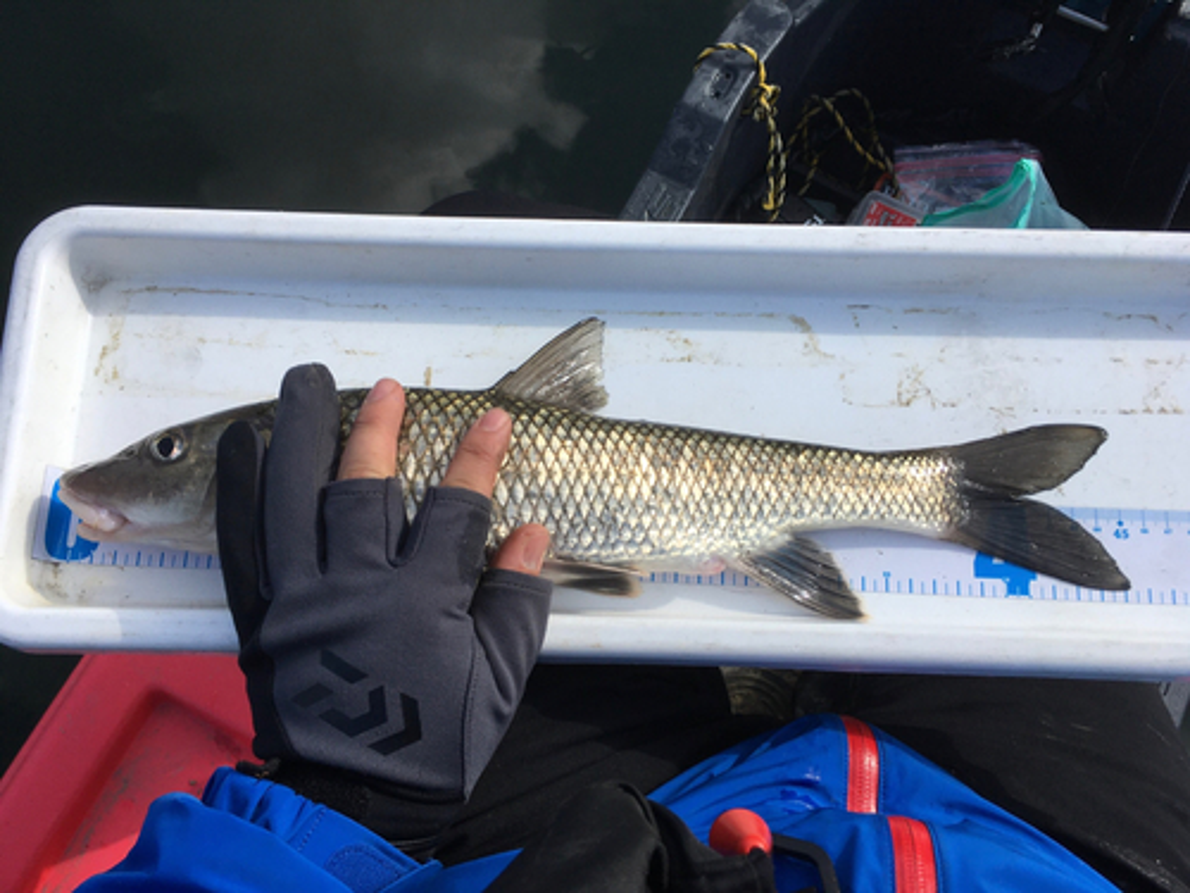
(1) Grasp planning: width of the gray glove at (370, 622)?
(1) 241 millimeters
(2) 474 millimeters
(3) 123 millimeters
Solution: 3
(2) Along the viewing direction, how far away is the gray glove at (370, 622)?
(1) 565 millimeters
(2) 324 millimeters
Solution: 2
